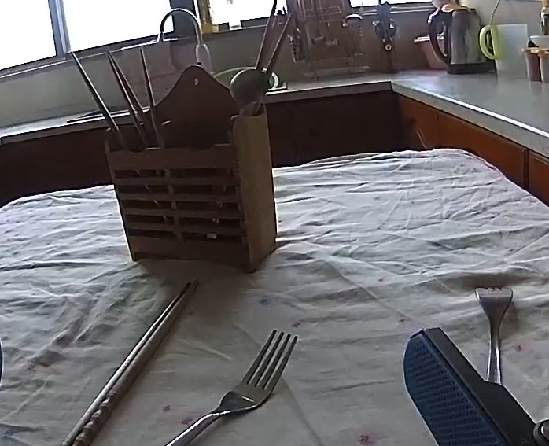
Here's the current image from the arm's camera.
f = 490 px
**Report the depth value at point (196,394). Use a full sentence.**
Relative to the camera, point (196,394) sits at a depth of 27.6 cm.

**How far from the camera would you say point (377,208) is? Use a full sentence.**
The range from the camera to point (377,208) is 54.9 cm.

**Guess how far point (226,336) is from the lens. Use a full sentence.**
Point (226,336) is at a depth of 33.6 cm.

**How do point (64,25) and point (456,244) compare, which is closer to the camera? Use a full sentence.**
Of point (64,25) and point (456,244), the one in front from the camera's view is point (456,244).

